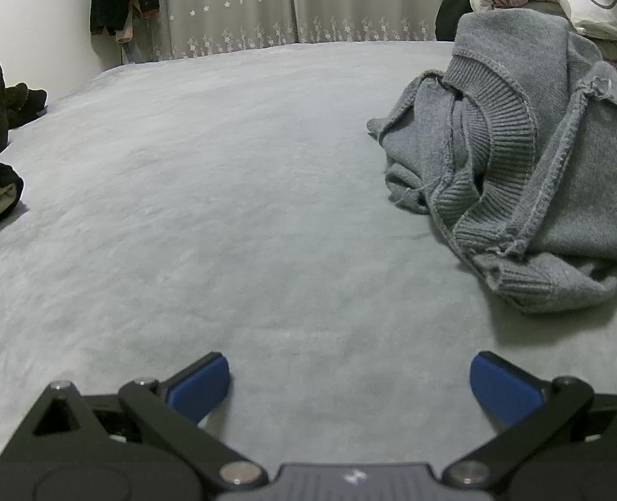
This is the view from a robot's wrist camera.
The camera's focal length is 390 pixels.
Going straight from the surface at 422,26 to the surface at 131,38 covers 6.4 ft.
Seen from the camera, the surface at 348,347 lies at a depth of 0.5 ft.
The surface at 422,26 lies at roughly 6.9 ft from the camera.
